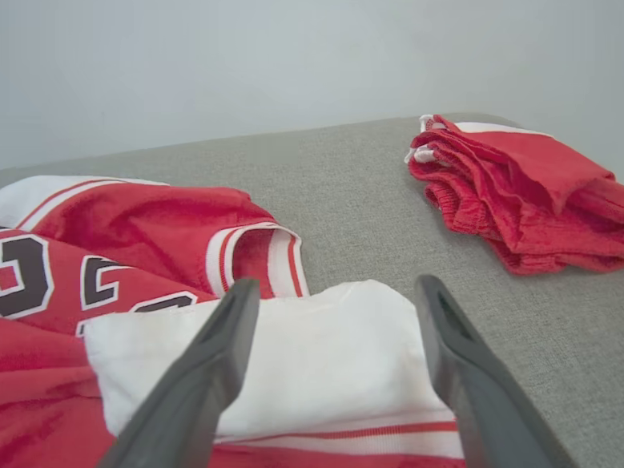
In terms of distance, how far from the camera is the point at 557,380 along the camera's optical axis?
0.589 feet

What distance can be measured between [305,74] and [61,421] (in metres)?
0.516

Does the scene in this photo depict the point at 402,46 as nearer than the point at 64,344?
No

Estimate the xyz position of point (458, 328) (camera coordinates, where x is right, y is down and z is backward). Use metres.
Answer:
(0.035, 0.022, -0.090)

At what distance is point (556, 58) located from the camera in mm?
597

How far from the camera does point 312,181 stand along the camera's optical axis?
0.337 metres

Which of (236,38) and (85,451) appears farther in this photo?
(236,38)

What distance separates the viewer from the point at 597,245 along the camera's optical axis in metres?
0.219

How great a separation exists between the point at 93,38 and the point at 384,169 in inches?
16.39

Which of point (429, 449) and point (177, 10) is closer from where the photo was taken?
point (429, 449)

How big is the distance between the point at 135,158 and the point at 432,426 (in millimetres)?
384

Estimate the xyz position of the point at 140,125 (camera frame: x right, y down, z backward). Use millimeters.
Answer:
(-236, -150, -586)

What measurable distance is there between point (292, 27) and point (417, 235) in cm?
39.6

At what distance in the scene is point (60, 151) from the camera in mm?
590

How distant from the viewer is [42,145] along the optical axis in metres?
0.583

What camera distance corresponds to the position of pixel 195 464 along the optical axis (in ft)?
0.224

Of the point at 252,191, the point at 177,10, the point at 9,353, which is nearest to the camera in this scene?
the point at 9,353

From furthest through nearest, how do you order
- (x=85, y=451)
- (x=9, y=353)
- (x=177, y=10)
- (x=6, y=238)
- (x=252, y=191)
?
(x=177, y=10), (x=252, y=191), (x=6, y=238), (x=9, y=353), (x=85, y=451)

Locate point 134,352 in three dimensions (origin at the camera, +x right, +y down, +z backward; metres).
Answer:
(-0.067, 0.045, -0.151)

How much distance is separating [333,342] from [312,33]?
50.0 centimetres

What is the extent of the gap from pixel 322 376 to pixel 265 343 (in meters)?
0.029

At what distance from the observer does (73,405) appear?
17.5 cm

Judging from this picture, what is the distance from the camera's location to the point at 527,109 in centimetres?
63.9
